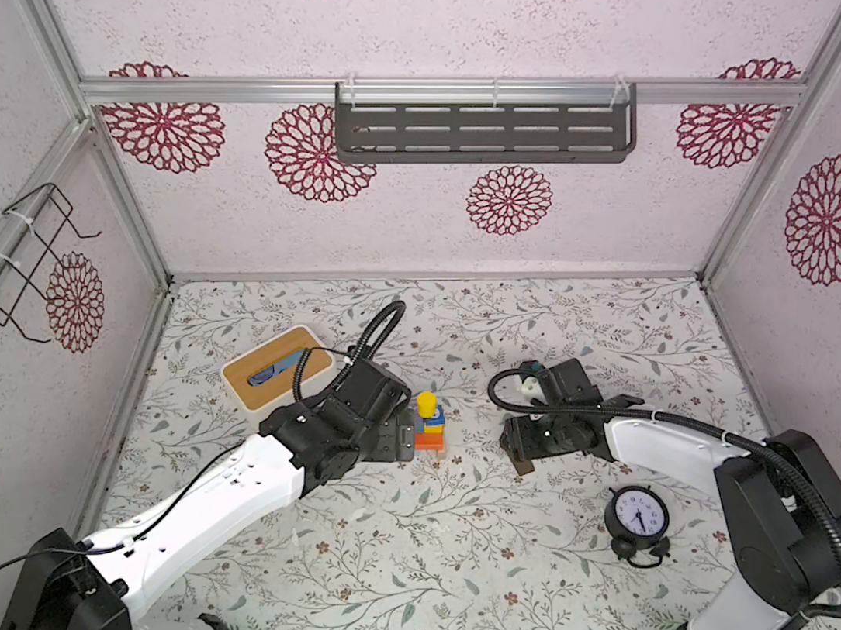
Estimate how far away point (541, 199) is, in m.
1.15
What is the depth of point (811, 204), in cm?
97.9
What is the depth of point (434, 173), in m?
1.10
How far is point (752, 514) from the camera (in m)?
0.48
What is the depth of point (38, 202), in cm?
82.2
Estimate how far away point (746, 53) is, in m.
0.93
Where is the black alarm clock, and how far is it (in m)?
(636, 517), 0.875 m
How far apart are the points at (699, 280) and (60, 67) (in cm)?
126.3
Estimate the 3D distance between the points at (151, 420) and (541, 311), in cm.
76.9
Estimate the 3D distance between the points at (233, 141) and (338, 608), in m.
0.80
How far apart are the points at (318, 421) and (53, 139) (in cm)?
69.8
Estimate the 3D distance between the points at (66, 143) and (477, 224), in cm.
74.6
